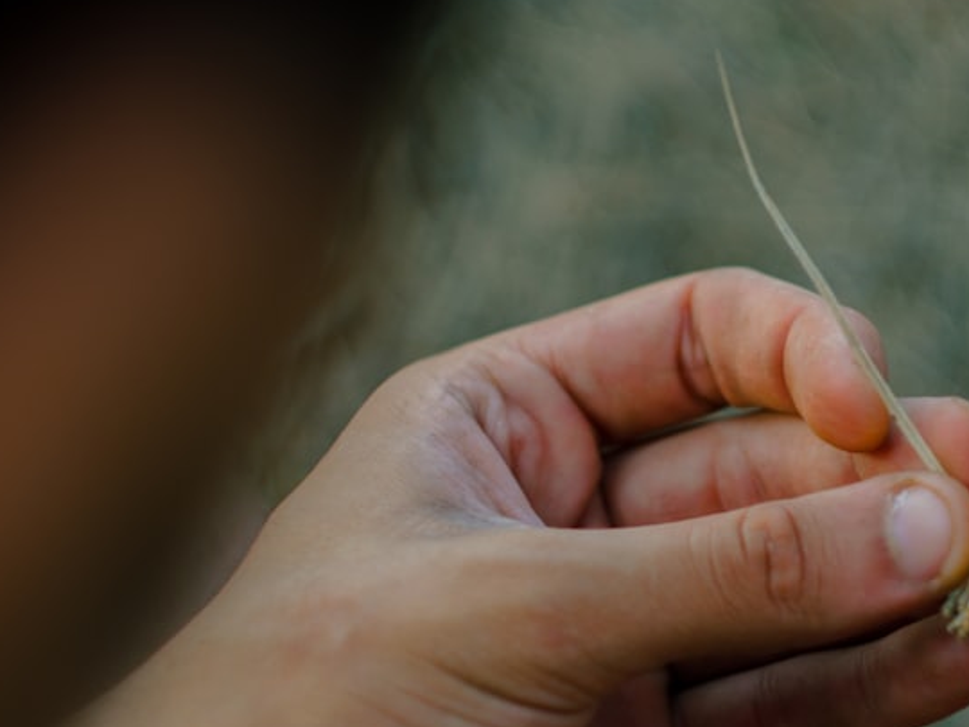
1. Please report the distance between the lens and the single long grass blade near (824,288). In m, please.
approx. 0.346 metres
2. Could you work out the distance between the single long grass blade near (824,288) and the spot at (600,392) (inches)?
approx. 2.7 inches
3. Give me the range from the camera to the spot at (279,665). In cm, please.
approx. 32.6 centimetres
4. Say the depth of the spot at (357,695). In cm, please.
approx. 32.3 centimetres
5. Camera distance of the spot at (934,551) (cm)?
approx. 32.1 centimetres
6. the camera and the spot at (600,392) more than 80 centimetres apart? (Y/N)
N
